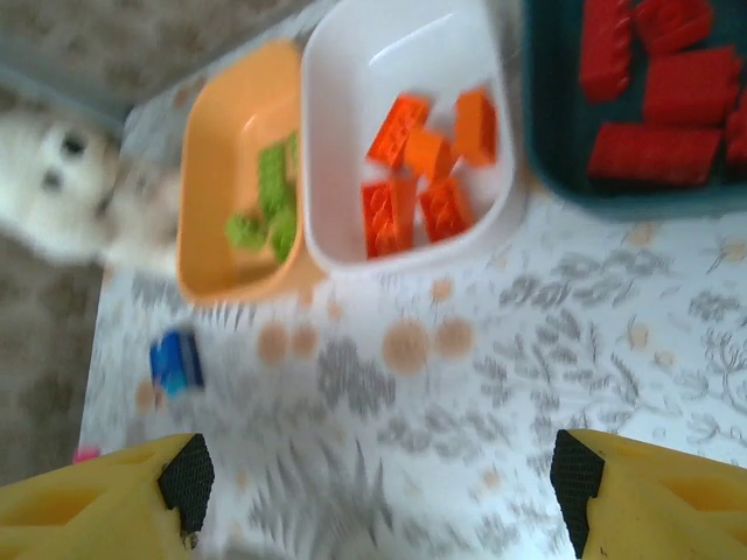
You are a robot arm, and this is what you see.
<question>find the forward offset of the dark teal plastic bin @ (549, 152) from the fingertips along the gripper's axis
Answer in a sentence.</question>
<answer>The forward distance from the fingertips along the tool axis to the dark teal plastic bin @ (549, 152) is 0.216 m.</answer>
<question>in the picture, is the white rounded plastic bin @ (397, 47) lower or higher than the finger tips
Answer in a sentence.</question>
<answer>The white rounded plastic bin @ (397, 47) is higher in the picture.</answer>
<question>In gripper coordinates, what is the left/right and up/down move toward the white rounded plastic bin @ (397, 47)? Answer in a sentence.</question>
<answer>The sideways and vertical offset from the gripper's axis to the white rounded plastic bin @ (397, 47) is 0.020 m right and 0.089 m up.</answer>
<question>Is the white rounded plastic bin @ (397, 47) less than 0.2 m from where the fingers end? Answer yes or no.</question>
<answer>No</answer>
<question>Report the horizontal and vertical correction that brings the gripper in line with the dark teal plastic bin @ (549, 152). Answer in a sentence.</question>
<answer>For the TCP to aim directly at the dark teal plastic bin @ (549, 152), the required in-plane correction is 0.106 m right and 0.025 m up.</answer>
